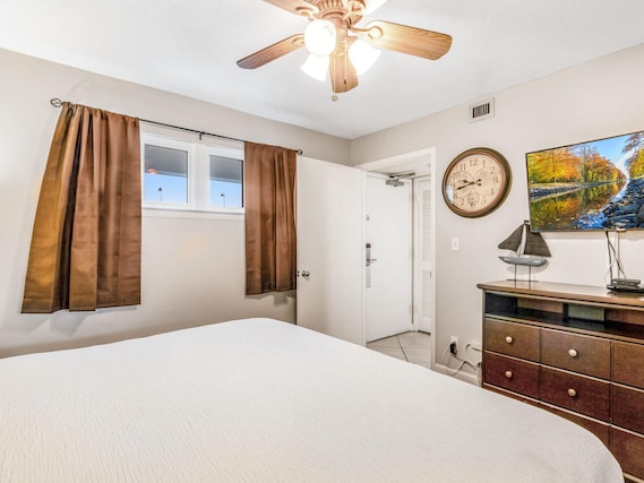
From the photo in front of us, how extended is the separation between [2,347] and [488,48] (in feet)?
11.7

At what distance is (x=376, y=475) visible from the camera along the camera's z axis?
2.58 feet

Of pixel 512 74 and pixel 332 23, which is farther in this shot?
pixel 512 74

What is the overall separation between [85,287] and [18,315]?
1.35ft

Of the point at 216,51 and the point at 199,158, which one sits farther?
the point at 199,158

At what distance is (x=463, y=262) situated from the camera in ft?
9.83

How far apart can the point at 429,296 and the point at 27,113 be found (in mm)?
4505

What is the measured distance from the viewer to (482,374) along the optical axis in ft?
7.73

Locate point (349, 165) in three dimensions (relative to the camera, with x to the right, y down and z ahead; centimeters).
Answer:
(32, -90, 403)

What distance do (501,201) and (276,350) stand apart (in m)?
2.16

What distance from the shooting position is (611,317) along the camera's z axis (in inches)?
83.8

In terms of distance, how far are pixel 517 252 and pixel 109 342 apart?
312 centimetres

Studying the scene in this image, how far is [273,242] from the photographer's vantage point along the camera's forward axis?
3.15 m

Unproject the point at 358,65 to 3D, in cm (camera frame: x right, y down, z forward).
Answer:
(17, -83, 160)

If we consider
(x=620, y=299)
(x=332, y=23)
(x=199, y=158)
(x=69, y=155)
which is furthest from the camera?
(x=199, y=158)

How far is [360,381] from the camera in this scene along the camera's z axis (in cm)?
130

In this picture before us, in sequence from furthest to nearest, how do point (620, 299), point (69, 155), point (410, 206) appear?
point (410, 206), point (69, 155), point (620, 299)

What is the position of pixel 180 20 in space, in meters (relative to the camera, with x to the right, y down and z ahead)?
(-0.76, -1.19, 1.79)

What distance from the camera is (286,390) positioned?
3.98ft

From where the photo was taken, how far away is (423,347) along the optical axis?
4.10 metres

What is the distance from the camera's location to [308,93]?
2701 millimetres

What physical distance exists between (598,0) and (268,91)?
2.01m
